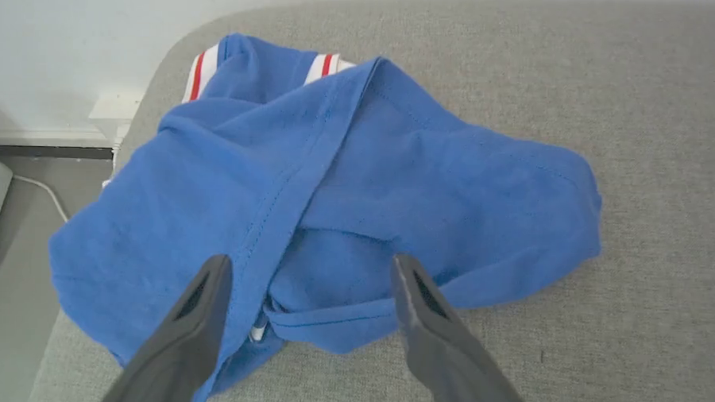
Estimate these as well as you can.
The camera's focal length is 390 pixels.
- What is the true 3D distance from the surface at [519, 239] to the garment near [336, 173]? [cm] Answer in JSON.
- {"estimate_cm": 9.0}
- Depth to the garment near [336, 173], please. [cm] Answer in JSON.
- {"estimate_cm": 19.0}
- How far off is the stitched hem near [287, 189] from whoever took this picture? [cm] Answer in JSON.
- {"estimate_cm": 16.5}
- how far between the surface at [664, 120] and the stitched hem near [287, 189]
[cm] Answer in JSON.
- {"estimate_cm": 22.4}
